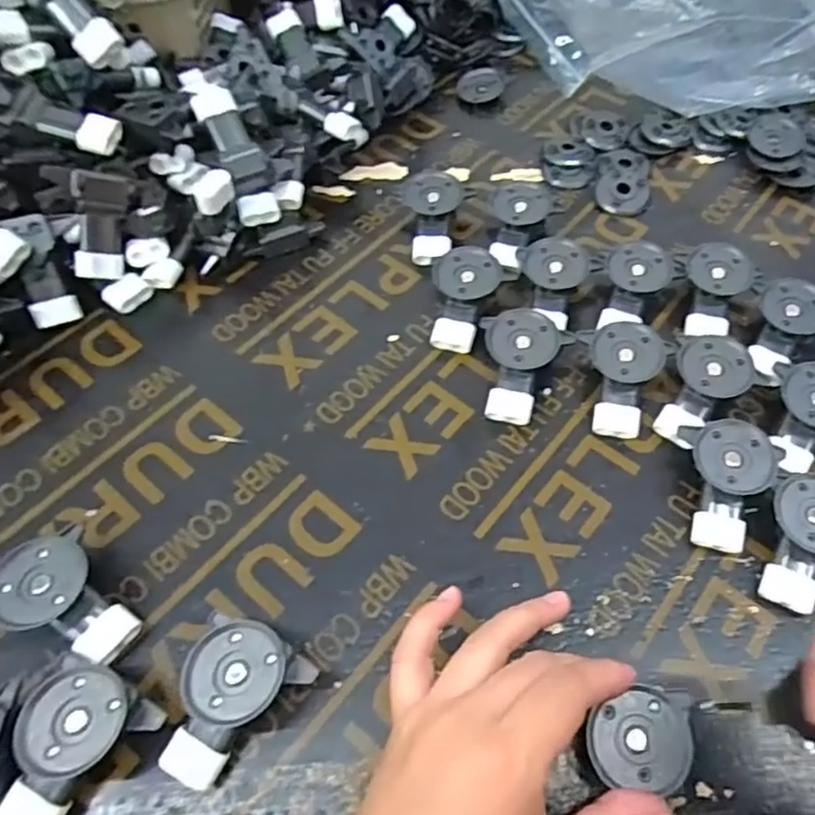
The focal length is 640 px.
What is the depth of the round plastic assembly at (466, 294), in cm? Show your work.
Opposite edges: (481, 247), (436, 348)
Real size ~ 7.2 cm
Size in pixels = sqrt((481 - 436)**2 + (348 - 247)**2) = 111 px
Distance from the camera = focal length * real size / size in pixels = 640 * 7.2 / 111 = 41.5 cm
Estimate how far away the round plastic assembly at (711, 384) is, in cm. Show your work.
Opposite edges: (653, 430), (741, 344)
Real size ~ 7.3 cm
Size in pixels = sqrt((741 - 653)**2 + (430 - 344)**2) = 123 px
Distance from the camera = focal length * real size / size in pixels = 640 * 7.3 / 123 = 38.0 cm
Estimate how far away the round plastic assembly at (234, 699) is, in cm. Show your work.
Opposite edges: (284, 639), (159, 768)
Real size ~ 8.1 cm
Size in pixels = sqrt((284 - 159)**2 + (768 - 639)**2) = 180 px
Distance from the camera = focal length * real size / size in pixels = 640 * 8.1 / 180 = 28.8 cm
